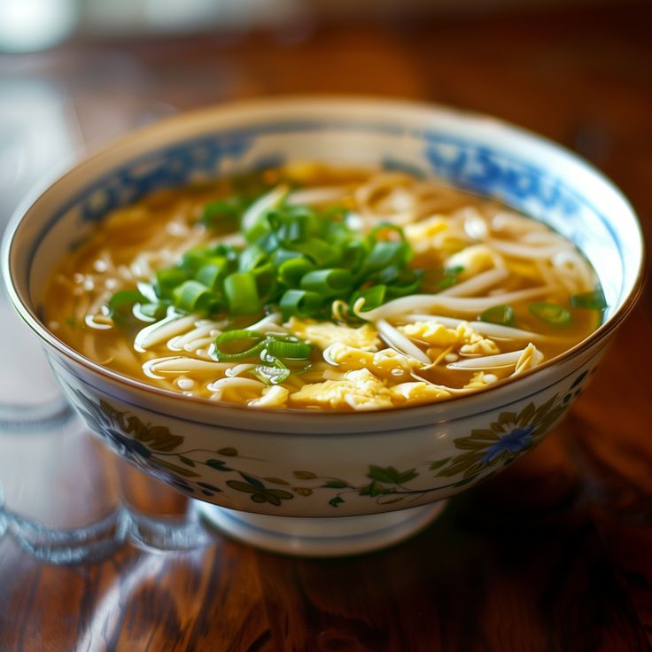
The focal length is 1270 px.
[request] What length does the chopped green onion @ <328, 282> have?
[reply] ~13 millimeters.
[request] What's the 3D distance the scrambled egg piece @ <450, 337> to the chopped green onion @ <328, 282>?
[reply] ~35 millimeters.
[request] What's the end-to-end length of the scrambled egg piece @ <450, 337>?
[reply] ~26 millimeters.
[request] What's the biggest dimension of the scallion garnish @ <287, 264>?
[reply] ~80 millimeters.
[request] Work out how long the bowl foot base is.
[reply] ~56 millimeters.
